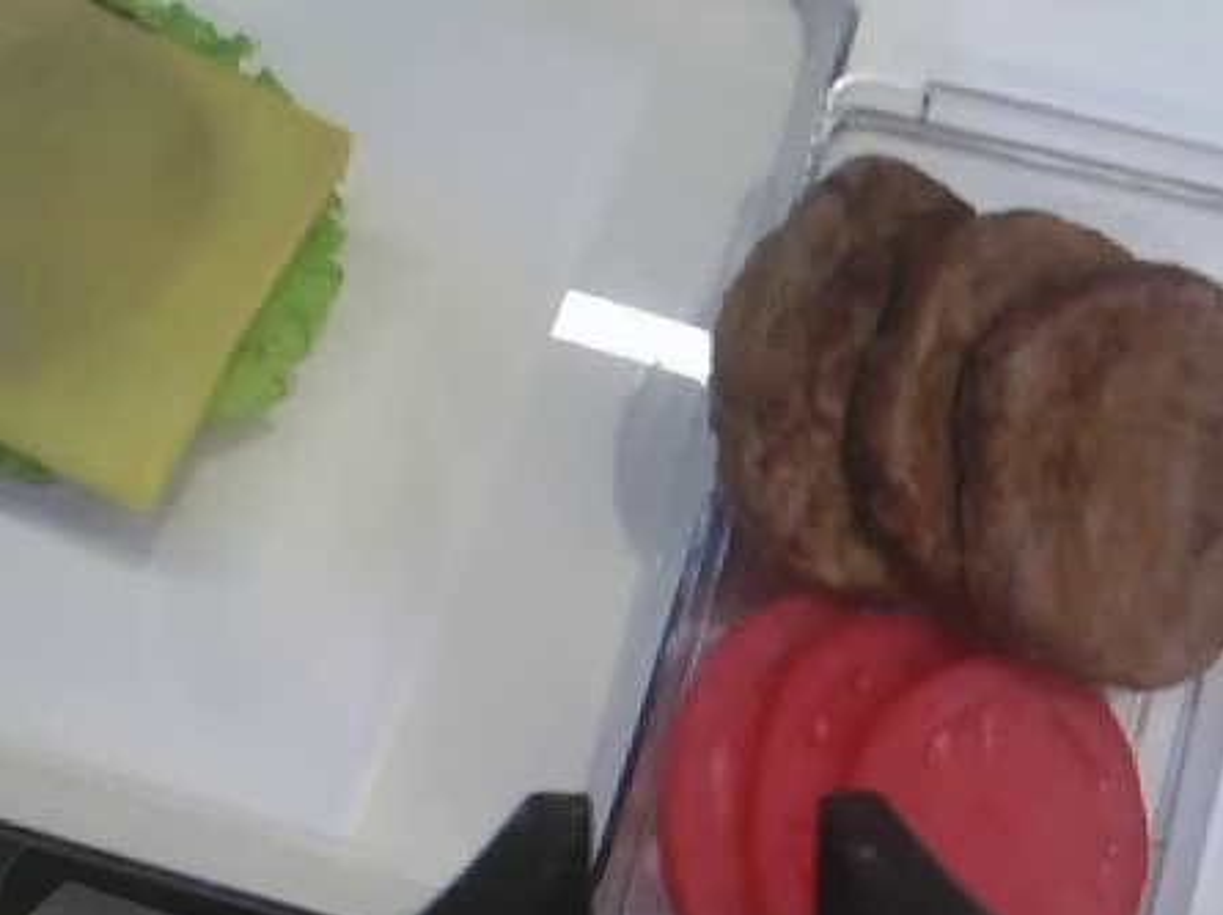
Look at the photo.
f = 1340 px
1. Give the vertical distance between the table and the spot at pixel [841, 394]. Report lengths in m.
0.050m
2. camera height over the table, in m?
0.315m
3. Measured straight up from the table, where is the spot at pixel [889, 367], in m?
0.055m
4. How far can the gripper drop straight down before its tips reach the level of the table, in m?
0.191m
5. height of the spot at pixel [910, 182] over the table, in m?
0.051m
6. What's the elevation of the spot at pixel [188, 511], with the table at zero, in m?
0.000m
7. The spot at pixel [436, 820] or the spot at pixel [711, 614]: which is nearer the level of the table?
the spot at pixel [436, 820]
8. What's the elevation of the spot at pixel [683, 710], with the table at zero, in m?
0.050m
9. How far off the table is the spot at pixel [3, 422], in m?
0.048m
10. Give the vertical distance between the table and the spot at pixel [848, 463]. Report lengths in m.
0.050m
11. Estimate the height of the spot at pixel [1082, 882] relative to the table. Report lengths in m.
0.018m
